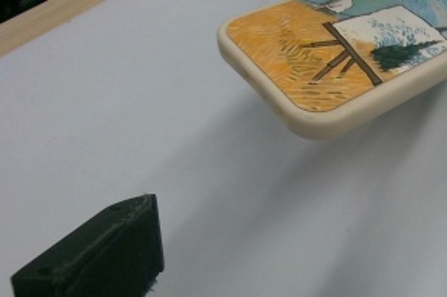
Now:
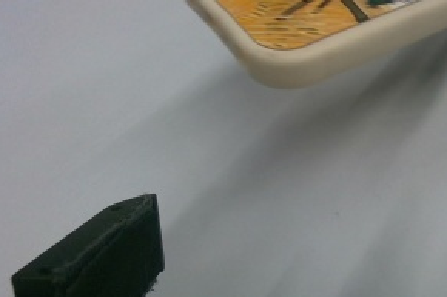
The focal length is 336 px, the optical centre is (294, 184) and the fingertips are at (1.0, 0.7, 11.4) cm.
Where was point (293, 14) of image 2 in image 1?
[322, 79]
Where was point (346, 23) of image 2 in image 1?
[365, 87]
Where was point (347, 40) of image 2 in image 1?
[367, 102]
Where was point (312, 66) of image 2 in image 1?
[341, 125]
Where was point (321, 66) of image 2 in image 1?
[348, 124]
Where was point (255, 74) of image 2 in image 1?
[293, 128]
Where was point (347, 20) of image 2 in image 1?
[366, 84]
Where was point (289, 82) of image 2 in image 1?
[321, 136]
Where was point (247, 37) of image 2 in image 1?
[287, 100]
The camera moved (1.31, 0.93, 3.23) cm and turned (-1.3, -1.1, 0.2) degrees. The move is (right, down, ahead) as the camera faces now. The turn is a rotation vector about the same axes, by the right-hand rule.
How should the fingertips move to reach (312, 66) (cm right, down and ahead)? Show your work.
Match in image 1: (341, 125)
Lens distortion: small
Without the rotation = (341, 125) rotated by (1.3, 1.1, -0.2) degrees = (348, 117)
Shift in y = 117 - 66 = 51 px
Pixels from centre = 117 - 184 = -67 px
Depth = (focal length * move down - pixels from centre * move ahead) / shift = (336 * 0.93 - (-67) * 3.23) / 51 = (312.48 - (-216.41)) / 51 = 528.89 / 51 = 10.4 cm
Right of the camera = (x - centre x) * depth / focal length = (312 - 294) * 10.4 / 336 = 0.6 cm
Down from the camera = (y - centre y) * depth / focal length = (66 - 184) * 10.4 / 336 = -3.7 cm
Offset = (right, down, depth) - fingertips = (0.6, -3.7, 10.4) - (1.0, 0.7, 11.4) = (-0.4, -4.4, -1.0) cm
If I closed now, would that point be between the fingertips? no
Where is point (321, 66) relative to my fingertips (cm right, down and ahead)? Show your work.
Match in image 1: (348, 124)
Lens distortion: small
Without the rotation = (348, 124) rotated by (1.3, 1.1, -0.2) degrees = (355, 116)
Shift in y = 116 - 66 = 50 px
Pixels from centre = 116 - 184 = -68 px
Depth = (focal length * move down - pixels from centre * move ahead) / shift = (336 * 0.93 - (-68) * 3.23) / 50 = (312.48 - (-219.64)) / 50 = 532.12 / 50 = 10.6 cm
Right of the camera = (x - centre x) * depth / focal length = (321 - 294) * 10.6 / 336 = 0.9 cm
Down from the camera = (y - centre y) * depth / focal length = (66 - 184) * 10.6 / 336 = -3.7 cm
Offset = (right, down, depth) - fingertips = (0.9, -3.7, 10.6) - (1.0, 0.7, 11.4) = (-0.1, -4.4, -0.8) cm
If I closed now, would that point be between the fingertips? no
